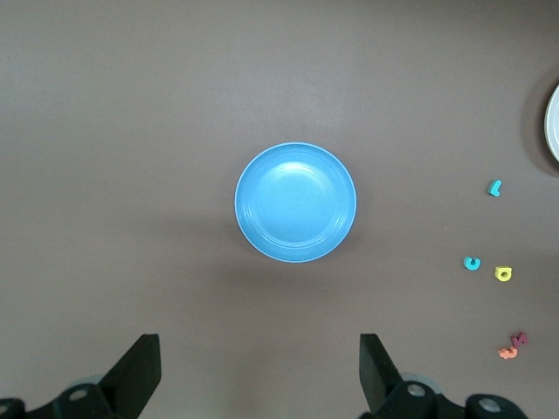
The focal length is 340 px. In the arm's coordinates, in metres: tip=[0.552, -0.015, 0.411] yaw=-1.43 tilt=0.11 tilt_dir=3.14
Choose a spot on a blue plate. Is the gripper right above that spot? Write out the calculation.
Blue plate: pixel (295, 198)
Where the gripper would land: (279, 203)
Error right in the image ≈ 0.027 m
Error up in the image ≈ 0.007 m
Image right, in the arm's axes = (cos(yaw), sin(yaw)) = (cos(-1.43), sin(-1.43)) = (0.140, -0.990)
Image up, in the arm's axes = (-sin(yaw), cos(yaw)) = (0.990, 0.140)
Move = error right · image right + error up · image up = 0.027 · (0.140, -0.990) + 0.007 · (0.990, 0.140) = (0.011, -0.026) m
Target = tip + move = (0.552, -0.015) + (0.011, -0.026) = (0.563, -0.041) m
Distance to move = √(0.011² + (-0.026)²) = 0.028 m
Lined up (within 0.02 m)? 0.028 ≥ 0.02, so no
